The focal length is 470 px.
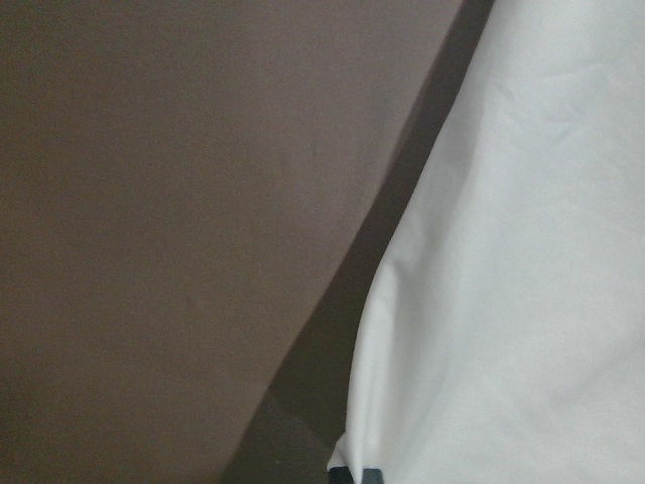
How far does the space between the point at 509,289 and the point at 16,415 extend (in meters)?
0.203

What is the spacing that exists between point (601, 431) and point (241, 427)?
0.152m

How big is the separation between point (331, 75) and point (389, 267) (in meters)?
0.082

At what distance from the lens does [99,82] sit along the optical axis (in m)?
0.183

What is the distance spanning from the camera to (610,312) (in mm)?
199

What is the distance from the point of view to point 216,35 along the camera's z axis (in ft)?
0.614

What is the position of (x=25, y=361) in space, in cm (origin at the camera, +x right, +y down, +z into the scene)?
(-11.6, 4.6, 18.2)

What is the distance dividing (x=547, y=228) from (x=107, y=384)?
0.625ft

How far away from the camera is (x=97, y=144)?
0.184m

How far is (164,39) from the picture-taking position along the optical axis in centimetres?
18.5

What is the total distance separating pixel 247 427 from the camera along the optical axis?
19.0 centimetres

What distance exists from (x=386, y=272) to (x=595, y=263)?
0.298 ft

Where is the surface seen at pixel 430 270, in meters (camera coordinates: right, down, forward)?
(0.043, 0.010, 0.186)

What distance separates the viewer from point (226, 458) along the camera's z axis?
189 millimetres

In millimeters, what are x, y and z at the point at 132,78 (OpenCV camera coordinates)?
(-75, -66, 184)

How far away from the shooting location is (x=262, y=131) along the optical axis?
189mm

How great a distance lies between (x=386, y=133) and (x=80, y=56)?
125 millimetres

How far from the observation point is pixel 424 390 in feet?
0.597
